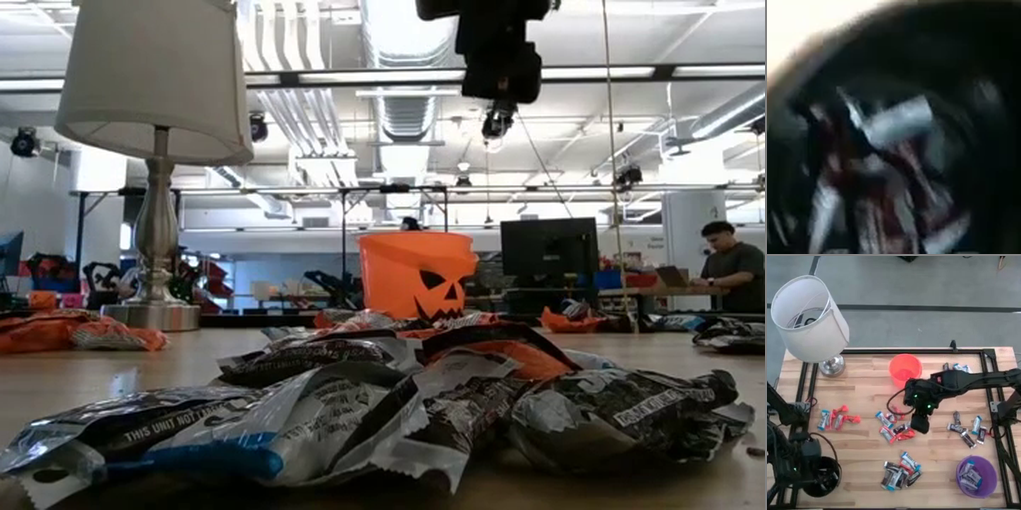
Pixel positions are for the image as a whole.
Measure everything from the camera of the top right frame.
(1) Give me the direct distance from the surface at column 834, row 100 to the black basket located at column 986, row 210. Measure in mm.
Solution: 86 mm
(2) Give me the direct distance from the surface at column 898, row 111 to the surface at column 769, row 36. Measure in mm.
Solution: 70 mm
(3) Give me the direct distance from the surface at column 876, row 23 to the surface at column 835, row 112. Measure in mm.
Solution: 72 mm
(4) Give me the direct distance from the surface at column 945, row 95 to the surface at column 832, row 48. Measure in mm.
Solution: 80 mm
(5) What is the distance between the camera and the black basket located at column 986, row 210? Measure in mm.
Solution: 253 mm
